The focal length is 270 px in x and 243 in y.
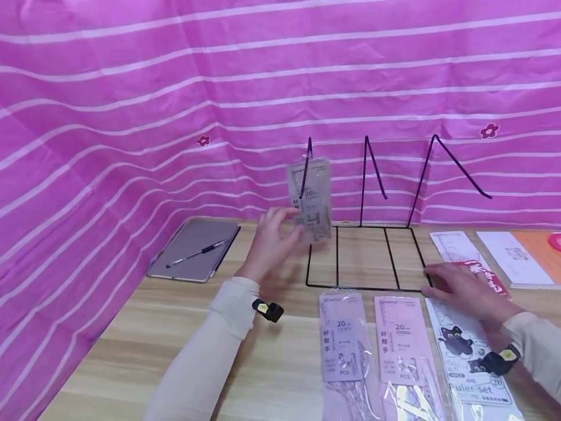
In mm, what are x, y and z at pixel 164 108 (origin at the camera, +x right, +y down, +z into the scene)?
(-208, -205, 505)

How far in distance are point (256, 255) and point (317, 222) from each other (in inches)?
6.59

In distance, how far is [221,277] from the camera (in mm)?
622

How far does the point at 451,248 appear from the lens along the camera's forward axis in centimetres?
60.8

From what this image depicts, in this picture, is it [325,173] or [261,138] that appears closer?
[325,173]

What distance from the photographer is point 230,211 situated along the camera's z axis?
78.2cm

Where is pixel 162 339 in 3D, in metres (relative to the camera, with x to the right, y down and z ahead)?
(-0.213, 0.258, 0.505)

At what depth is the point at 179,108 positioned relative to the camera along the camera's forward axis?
0.533 meters

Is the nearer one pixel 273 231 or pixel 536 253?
pixel 273 231

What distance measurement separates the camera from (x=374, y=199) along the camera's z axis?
676 mm

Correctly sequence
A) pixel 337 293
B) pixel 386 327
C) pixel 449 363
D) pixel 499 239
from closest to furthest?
pixel 449 363 < pixel 386 327 < pixel 337 293 < pixel 499 239

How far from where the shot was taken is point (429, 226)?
67.2 centimetres

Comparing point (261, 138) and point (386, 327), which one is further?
point (261, 138)

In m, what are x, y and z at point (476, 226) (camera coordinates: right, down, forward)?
(0.478, 0.042, 0.636)

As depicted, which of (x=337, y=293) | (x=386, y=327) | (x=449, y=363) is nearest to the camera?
(x=449, y=363)

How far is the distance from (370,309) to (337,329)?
0.082m

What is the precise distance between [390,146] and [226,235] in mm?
460

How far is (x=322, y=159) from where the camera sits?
487mm

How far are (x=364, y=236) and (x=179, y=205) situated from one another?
49.0cm

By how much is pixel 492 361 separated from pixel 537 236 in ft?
1.304

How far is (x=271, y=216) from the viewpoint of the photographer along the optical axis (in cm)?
50.8

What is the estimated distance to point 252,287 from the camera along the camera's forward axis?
0.436m

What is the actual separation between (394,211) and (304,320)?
374 millimetres
